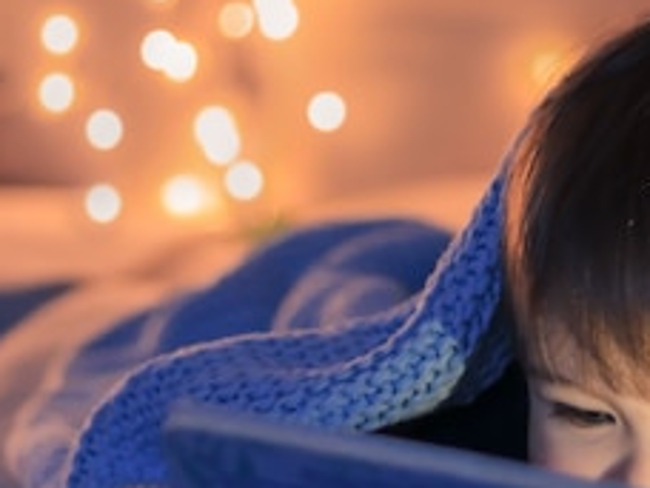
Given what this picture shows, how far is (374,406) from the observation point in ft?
3.69

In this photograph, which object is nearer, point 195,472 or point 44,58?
point 195,472

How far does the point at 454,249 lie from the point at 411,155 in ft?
3.08

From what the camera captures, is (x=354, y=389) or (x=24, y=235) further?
(x=24, y=235)

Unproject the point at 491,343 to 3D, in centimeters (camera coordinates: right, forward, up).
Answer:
(9, 119, -5)

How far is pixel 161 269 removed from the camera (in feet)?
6.18

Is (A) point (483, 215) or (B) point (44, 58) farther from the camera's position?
(B) point (44, 58)

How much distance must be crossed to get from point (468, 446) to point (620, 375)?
0.27 m

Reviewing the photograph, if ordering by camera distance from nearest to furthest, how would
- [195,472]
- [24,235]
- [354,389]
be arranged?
[195,472]
[354,389]
[24,235]

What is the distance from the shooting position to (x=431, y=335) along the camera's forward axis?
1.12m

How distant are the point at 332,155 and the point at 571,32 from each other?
0.85 feet

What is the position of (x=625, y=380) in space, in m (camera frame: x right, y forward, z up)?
(0.14, 1.01, -0.06)

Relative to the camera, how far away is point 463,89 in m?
2.05

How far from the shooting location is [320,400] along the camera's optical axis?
1.12 meters

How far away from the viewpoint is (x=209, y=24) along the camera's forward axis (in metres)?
2.21

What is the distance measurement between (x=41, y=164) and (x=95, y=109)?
0.27 feet

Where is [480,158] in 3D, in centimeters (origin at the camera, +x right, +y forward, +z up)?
(14, 207, 8)

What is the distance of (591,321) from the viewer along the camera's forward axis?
1.01m

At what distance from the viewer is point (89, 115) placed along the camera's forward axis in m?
2.23

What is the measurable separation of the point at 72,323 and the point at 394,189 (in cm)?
54

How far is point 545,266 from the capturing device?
3.40 feet

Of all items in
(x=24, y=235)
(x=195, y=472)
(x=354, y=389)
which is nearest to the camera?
(x=195, y=472)

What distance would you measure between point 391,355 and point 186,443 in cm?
47
